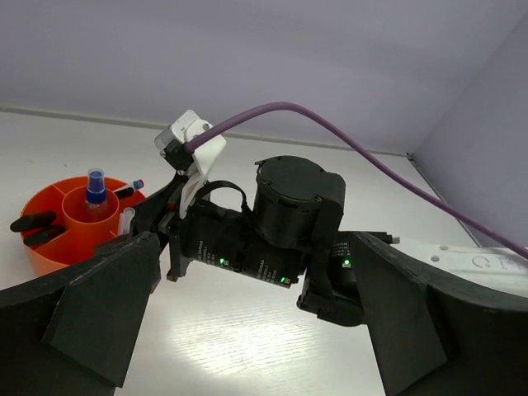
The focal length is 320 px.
range to the cup at pixel (58, 252) from gripper tips - 31.9 cm
